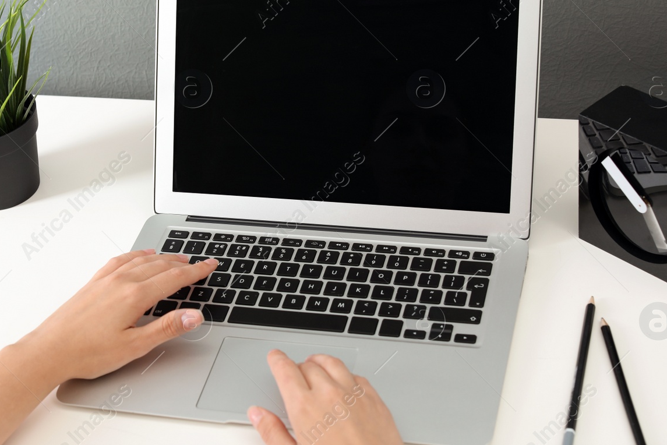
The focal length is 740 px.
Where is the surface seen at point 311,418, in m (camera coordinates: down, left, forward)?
(0.16, 0.02, 0.61)

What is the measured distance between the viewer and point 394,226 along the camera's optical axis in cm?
85

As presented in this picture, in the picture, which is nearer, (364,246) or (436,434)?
(436,434)

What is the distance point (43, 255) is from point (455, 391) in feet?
1.64

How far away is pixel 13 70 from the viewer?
2.99 ft

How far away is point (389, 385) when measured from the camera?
66 centimetres

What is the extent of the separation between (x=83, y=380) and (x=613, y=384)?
0.48 m

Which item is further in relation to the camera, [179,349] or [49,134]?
[49,134]

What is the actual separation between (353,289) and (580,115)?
0.98 feet

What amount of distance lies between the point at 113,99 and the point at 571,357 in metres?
0.81

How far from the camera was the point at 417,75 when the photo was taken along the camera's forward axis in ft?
2.68

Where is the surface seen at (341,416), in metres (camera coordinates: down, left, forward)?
(0.16, -0.01, 0.61)

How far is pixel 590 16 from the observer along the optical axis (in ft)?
3.39

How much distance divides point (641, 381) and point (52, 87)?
101cm

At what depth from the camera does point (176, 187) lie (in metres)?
0.89

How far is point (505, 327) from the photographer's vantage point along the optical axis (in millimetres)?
714

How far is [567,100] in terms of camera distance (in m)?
1.11

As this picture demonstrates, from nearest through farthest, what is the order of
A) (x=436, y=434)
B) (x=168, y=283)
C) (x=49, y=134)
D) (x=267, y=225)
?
(x=436, y=434) < (x=168, y=283) < (x=267, y=225) < (x=49, y=134)

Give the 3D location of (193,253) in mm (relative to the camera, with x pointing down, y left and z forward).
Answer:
(34, 159, 830)

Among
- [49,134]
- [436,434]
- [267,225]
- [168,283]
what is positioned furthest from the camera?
[49,134]

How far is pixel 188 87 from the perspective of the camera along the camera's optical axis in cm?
87

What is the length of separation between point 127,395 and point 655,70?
2.76 feet

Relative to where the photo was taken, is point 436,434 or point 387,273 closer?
point 436,434
